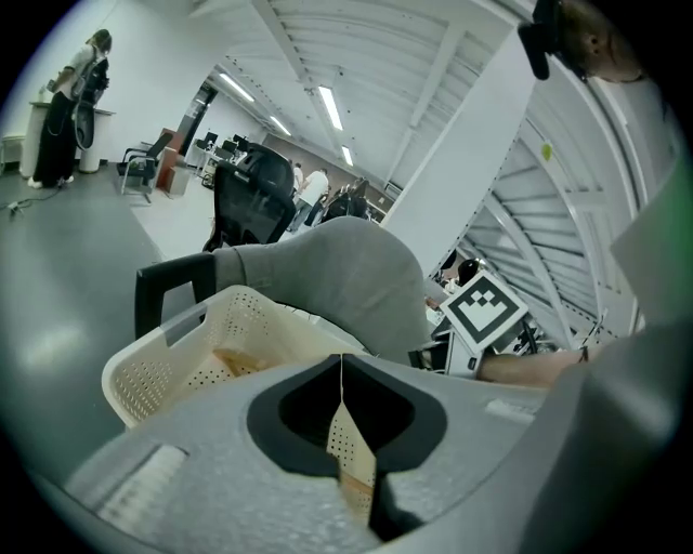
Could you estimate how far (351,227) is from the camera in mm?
376

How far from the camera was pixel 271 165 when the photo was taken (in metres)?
0.564

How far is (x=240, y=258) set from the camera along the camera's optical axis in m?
0.245

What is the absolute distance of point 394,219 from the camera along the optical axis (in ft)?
1.515

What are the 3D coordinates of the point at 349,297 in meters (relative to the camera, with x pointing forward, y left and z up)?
(0.399, -0.012, -0.053)

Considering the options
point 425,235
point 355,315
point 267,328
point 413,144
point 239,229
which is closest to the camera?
point 267,328

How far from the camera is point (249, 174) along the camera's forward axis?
543 millimetres

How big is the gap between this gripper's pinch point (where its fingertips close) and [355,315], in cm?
29.8

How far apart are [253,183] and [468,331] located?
0.785 metres

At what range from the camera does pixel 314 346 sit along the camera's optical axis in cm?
28.3

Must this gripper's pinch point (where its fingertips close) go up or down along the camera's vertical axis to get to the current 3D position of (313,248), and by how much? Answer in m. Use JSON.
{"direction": "up", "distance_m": 0.112}

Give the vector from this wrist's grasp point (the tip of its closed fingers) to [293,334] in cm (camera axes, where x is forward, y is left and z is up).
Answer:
(17.3, 10.0, -5.6)

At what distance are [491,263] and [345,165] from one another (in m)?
4.331

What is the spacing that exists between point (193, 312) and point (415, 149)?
366.7cm

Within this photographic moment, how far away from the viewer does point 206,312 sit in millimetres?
187

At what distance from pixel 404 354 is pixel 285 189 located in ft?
2.383

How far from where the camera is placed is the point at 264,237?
0.726 metres

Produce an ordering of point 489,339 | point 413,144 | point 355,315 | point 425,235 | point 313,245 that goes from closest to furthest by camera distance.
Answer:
1. point 489,339
2. point 313,245
3. point 355,315
4. point 425,235
5. point 413,144

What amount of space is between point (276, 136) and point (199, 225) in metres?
4.200

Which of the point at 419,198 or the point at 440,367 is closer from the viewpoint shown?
the point at 440,367

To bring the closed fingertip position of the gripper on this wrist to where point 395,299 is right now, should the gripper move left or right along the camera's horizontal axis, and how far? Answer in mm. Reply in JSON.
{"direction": "right", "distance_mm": 115}

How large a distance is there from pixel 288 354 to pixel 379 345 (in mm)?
218

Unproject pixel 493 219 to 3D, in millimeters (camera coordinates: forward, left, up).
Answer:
(536, -635, 241)

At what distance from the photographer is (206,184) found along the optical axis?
9.947 feet

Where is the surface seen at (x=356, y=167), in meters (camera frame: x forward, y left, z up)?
(4.028, -0.344, 2.991)

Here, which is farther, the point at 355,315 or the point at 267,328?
the point at 355,315

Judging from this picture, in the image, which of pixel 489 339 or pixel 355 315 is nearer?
pixel 489 339
